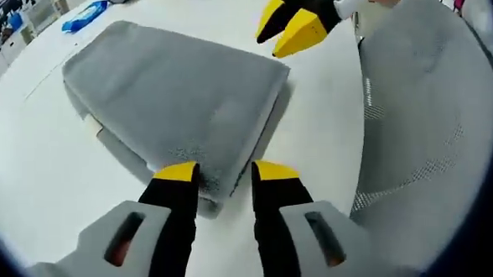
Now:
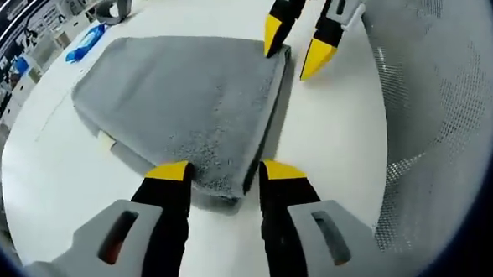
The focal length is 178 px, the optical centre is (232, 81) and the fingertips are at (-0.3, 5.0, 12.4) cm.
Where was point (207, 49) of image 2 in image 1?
[209, 55]
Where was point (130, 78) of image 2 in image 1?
[128, 67]
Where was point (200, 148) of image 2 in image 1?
[192, 152]
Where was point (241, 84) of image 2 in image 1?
[238, 98]
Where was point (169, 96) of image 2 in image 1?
[167, 95]
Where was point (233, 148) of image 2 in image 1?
[224, 156]
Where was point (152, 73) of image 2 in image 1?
[151, 67]
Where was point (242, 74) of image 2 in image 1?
[240, 88]
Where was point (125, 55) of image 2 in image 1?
[125, 41]
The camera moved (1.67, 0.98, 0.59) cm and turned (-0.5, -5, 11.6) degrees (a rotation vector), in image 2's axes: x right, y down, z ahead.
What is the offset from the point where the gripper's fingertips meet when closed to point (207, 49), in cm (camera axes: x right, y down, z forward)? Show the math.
Same point in image 1: (209, 55)
Lens distortion: small
With the camera's turn undone = (209, 55) rotated by (0.5, 5, -11.6) degrees = (220, 57)
Parallax in x = 220 - 207 = 13 px
Pixels from centre = 220 - 232 = -12 px
Depth = (focal length * move right - pixels from centre * move ahead) / parallax = (178 * 1.67 - (-12) * 0.59) / 13 = (297.26 - (-7.08)) / 13 = 304.34 / 13 = 23.4 cm
Right of the camera: about -3.3 cm
Down from the camera: about -4.4 cm
From the fingertips = (right, down, depth) - fingertips = (-3.3, -4.4, 23.4) - (-0.3, 5.0, 12.4) = (-3.0, -9.4, 11.0) cm
Between the fingers? no
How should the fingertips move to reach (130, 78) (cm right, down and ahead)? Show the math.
Same point in image 1: (128, 67)
Lens distortion: large, but it mostly cancels out here
With the camera's turn undone = (128, 67) rotated by (0.5, 5, -11.6) degrees = (147, 85)
Parallax in x = 147 - 130 = 17 px
Pixels from centre = 147 - 232 = -85 px
Depth = (focal length * move right - pixels from centre * move ahead) / parallax = (178 * 1.67 - (-85) * 0.59) / 17 = (297.26 - (-50.15)) / 17 = 347.41 / 17 = 20.4 cm
Right of the camera: about -13.2 cm
Down from the camera: about -0.4 cm
From the fingertips = (right, down, depth) - fingertips = (-13.2, -0.4, 20.4) - (-0.3, 5.0, 12.4) = (-12.9, -5.4, 8.0) cm
Between the fingers? no
